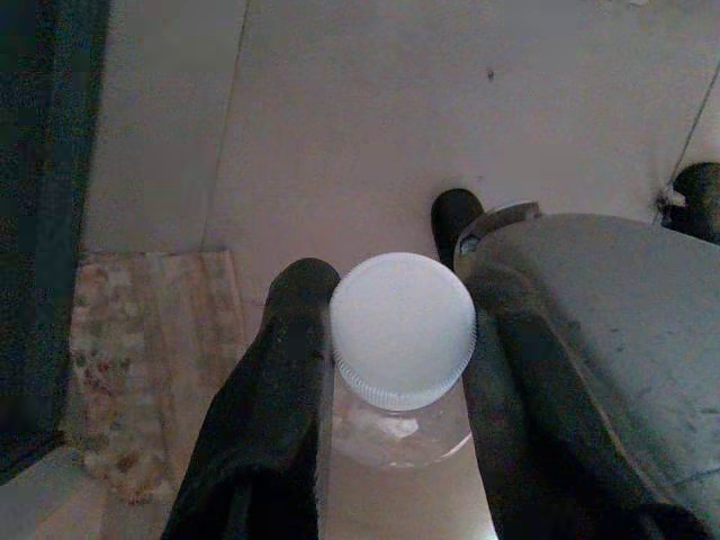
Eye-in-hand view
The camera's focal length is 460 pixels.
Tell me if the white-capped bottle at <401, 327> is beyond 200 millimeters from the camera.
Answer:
No
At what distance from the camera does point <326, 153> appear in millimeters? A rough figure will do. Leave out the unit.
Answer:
616
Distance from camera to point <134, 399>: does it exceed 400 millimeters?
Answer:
Yes
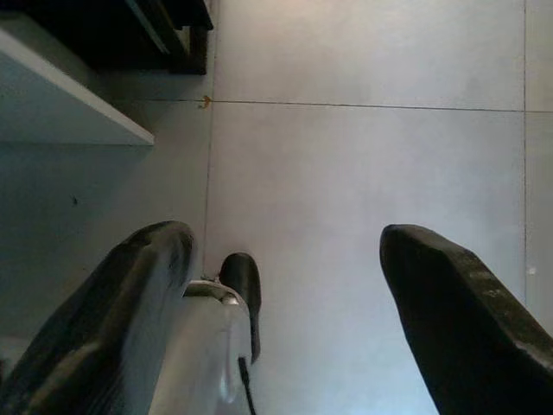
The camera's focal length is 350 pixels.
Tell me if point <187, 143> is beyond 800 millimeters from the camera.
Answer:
No
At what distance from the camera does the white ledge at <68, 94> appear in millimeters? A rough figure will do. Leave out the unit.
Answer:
395
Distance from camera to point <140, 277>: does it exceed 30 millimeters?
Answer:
Yes
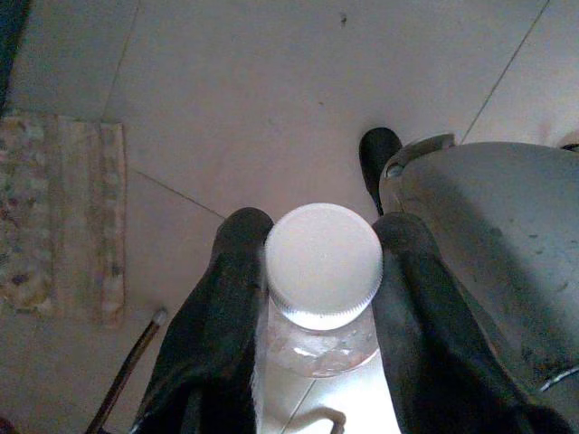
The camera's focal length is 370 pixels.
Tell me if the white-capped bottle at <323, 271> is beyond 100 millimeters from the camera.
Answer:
No
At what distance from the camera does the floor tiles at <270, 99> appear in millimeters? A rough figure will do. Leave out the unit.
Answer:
620
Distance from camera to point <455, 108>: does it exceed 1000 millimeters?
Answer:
No
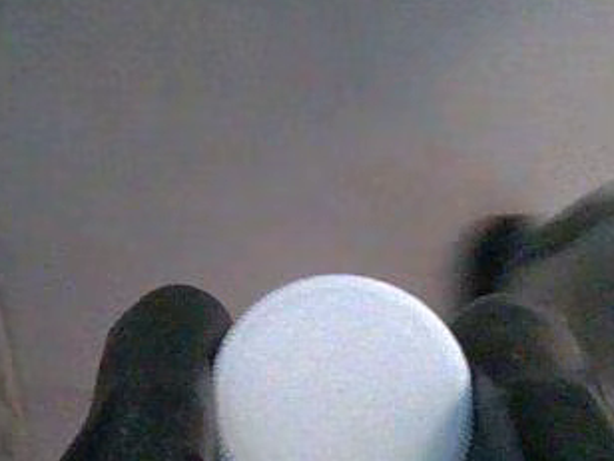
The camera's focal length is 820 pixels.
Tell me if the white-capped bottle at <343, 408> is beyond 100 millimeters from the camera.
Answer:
No
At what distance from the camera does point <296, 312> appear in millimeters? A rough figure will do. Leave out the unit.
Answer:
89
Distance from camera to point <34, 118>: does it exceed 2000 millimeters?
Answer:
No
